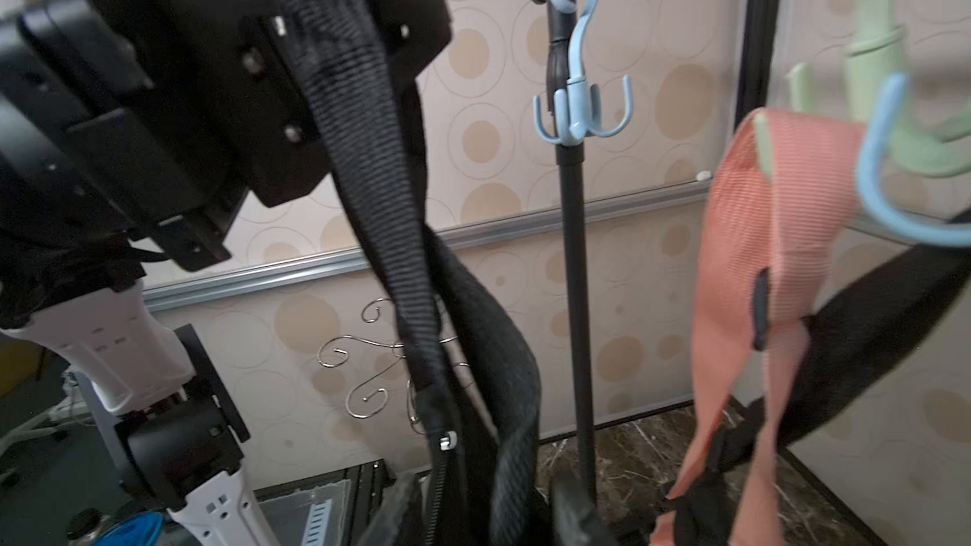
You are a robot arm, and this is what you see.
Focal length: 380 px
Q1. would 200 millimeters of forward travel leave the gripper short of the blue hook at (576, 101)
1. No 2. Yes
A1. 2.

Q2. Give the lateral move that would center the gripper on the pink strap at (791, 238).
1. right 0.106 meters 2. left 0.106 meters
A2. 1.

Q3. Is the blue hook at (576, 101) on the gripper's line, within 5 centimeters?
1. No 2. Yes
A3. 1.

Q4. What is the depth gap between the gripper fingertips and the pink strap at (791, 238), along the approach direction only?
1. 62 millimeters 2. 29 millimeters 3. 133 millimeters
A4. 1.

